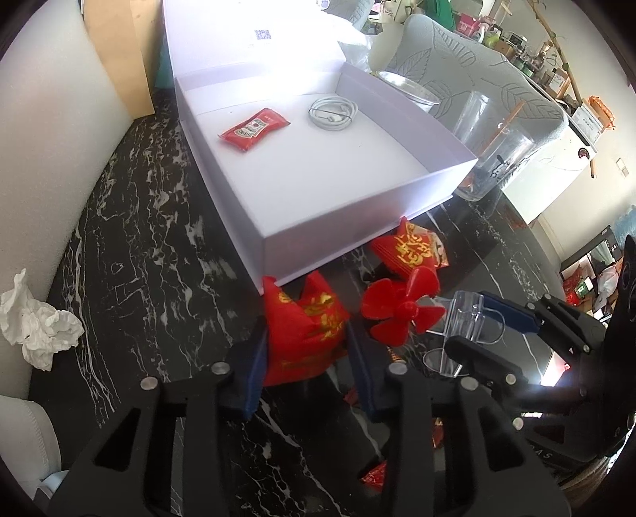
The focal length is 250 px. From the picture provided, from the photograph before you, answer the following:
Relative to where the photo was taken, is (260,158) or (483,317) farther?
(260,158)

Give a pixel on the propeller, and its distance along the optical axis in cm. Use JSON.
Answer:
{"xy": [401, 308], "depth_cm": 12.9}

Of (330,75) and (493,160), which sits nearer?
(493,160)

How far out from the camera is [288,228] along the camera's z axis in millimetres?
102

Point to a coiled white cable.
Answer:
[334,113]

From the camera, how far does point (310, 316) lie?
0.109 m

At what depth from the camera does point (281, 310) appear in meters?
0.105

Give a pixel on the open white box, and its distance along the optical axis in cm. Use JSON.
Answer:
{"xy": [357, 223], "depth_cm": 14.2}

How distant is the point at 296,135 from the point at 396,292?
0.600ft

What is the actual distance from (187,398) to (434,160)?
0.286 m

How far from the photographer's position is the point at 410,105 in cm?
22.0

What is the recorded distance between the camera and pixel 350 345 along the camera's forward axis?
0.102 metres

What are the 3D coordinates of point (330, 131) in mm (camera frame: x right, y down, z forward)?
(23, -135, 240)

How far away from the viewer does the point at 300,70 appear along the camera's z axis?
24.1cm

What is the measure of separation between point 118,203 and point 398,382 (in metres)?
0.230

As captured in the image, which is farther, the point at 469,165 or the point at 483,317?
the point at 469,165

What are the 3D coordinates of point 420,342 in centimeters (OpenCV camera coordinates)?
(7.7, 6.0, 14.9)

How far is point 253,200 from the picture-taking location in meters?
0.179

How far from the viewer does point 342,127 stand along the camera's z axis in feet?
0.796

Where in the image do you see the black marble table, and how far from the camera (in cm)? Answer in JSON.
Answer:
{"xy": [139, 238], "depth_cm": 14.8}

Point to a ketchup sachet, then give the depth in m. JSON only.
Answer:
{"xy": [254, 129], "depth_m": 0.209}

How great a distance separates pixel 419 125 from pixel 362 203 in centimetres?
18.2
